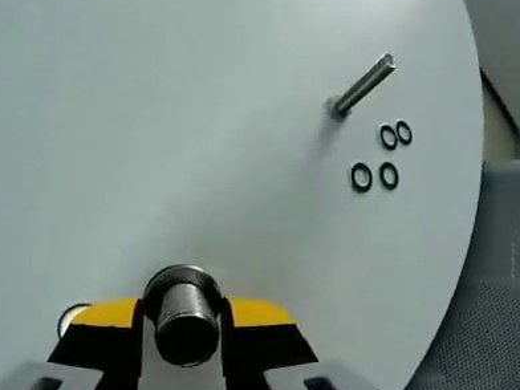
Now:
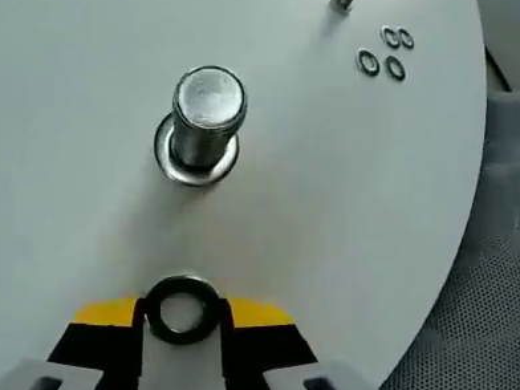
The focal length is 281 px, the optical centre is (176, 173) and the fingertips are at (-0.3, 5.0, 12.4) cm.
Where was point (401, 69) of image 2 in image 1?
[395, 175]
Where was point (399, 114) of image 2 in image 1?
[393, 220]
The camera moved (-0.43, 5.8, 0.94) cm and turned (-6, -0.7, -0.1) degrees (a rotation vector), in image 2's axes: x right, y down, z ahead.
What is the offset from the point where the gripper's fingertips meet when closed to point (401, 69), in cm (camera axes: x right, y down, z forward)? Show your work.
Match in image 1: (395, 175)
Lens distortion: too large to triangulate
Depth by eye ≈ 14.0 cm
Right of the camera ≈ 15.8 cm
Down from the camera ≈ -7.3 cm
Offset = (right, down, depth) - fingertips = (15.8, -7.3, 14.0) - (-0.3, 5.0, 12.4) = (16.1, -12.3, 1.6) cm
Between the fingers? no
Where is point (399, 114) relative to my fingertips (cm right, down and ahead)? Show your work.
Match in image 1: (393, 220)
Lens distortion: too large to triangulate
Depth by eye ≈ 13.5 cm
Right of the camera ≈ 14.3 cm
Down from the camera ≈ -3.8 cm
Offset = (right, down, depth) - fingertips = (14.3, -3.8, 13.5) - (-0.3, 5.0, 12.4) = (14.6, -8.8, 1.1) cm
Between the fingers? no
